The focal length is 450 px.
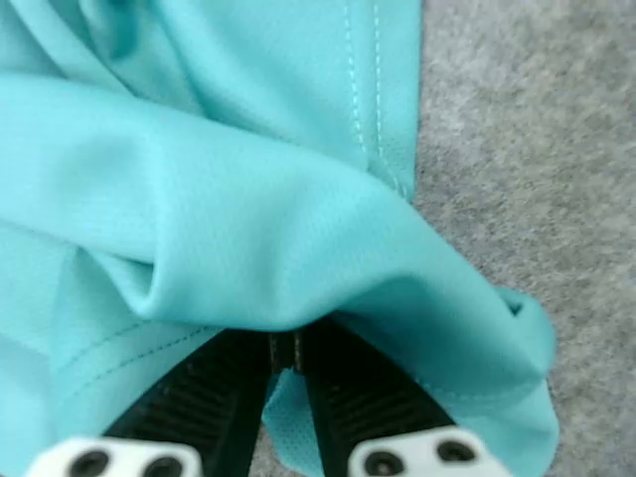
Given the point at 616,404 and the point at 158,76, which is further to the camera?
the point at 616,404

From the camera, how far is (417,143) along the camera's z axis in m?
0.108

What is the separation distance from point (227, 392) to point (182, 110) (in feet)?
0.209

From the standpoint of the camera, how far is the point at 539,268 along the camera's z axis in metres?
0.119

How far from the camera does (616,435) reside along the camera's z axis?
138mm

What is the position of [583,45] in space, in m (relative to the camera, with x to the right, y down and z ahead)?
(0.062, -0.043, 0.102)

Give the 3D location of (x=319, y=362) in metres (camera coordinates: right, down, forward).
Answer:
(0.002, 0.028, 0.101)

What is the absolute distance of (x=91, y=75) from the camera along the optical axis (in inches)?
4.05

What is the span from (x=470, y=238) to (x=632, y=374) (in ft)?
0.219

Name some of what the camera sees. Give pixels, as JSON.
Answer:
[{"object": "teal shirt", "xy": [248, 229]}]

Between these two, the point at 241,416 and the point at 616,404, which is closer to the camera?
the point at 241,416

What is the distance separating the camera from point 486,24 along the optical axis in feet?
0.330

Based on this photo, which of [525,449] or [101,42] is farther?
[525,449]

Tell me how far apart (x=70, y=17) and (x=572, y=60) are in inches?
4.45

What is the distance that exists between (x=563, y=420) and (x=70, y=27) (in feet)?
0.552

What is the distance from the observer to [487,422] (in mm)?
123

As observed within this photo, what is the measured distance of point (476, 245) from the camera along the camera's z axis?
117mm

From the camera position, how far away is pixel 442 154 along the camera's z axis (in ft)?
0.359
